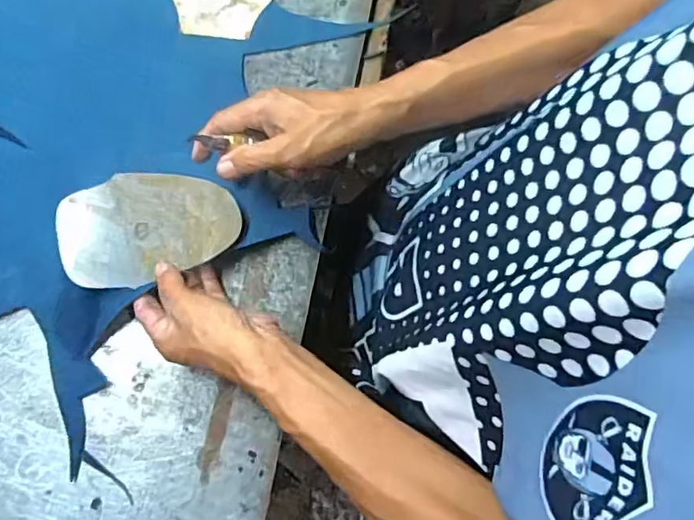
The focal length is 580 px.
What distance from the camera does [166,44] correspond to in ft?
1.79

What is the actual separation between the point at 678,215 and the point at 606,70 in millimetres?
96

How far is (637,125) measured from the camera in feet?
0.92

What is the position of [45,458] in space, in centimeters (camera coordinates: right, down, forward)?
(-25.2, 16.5, 45.8)

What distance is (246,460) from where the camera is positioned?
479mm

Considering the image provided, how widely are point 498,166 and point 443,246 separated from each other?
6.3 cm

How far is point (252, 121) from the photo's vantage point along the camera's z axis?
17.57 inches

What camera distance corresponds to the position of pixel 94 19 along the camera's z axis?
53.1 cm

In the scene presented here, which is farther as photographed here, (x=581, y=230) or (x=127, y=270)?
(x=127, y=270)

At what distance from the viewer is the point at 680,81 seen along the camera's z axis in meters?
0.26

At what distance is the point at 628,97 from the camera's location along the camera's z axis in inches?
11.13

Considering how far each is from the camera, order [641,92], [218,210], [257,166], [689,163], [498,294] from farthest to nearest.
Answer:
[218,210], [257,166], [498,294], [641,92], [689,163]

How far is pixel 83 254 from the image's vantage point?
455 mm

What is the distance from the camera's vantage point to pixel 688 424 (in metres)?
0.23

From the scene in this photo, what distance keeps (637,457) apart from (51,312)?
17.33 inches

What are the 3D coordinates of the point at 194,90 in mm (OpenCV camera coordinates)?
(-149, -165, 541)

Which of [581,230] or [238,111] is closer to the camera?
[581,230]

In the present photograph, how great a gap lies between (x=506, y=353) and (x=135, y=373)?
31.5cm

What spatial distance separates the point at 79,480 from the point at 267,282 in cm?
22.6

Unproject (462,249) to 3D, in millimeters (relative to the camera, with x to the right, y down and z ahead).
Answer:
(70, -7, 383)

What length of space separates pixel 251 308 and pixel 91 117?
0.24m

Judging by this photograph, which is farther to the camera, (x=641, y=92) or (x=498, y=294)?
(x=498, y=294)

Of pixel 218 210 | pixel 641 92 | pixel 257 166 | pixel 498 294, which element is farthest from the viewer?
pixel 218 210
